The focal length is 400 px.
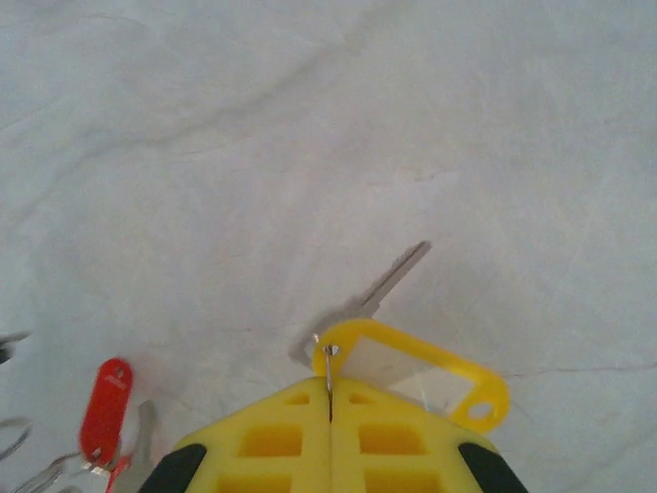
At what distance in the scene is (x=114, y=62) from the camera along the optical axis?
0.230 metres

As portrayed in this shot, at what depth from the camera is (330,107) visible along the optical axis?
0.185 m

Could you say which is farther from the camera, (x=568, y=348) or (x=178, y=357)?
(x=178, y=357)

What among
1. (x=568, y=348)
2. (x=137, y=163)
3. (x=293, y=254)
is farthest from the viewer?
(x=137, y=163)

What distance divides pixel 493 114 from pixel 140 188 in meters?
0.176

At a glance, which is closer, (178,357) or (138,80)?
(178,357)

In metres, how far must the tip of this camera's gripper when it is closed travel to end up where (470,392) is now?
0.084

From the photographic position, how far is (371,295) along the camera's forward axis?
0.170m

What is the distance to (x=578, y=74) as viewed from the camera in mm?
154

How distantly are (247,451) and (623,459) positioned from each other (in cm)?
13.9

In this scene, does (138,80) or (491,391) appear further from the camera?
(138,80)

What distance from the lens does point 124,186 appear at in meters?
0.217

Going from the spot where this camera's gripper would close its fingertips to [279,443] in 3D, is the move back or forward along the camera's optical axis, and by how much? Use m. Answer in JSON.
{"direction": "back", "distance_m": 0.021}

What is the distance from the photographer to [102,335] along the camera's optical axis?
8.33 inches

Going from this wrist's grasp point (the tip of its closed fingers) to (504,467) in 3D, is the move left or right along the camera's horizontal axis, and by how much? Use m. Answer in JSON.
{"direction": "right", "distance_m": 0.024}

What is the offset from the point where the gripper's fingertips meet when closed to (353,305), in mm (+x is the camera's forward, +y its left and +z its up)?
(79, -11, 11)

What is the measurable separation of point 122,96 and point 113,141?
1.03 inches

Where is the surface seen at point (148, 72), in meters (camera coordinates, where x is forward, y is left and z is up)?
(0.221, 0.097, 0.097)

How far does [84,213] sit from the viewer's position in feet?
0.737

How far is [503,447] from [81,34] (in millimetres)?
308

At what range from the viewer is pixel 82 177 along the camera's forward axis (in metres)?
0.228

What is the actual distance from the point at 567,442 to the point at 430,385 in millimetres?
50

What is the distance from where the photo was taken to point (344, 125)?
0.182 meters

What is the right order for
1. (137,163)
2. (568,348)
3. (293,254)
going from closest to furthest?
(568,348) < (293,254) < (137,163)

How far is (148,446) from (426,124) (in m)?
0.199

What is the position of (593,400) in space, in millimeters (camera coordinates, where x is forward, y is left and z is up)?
(142, -96, -54)

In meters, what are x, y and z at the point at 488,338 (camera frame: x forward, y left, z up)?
(0.154, -0.063, -0.035)
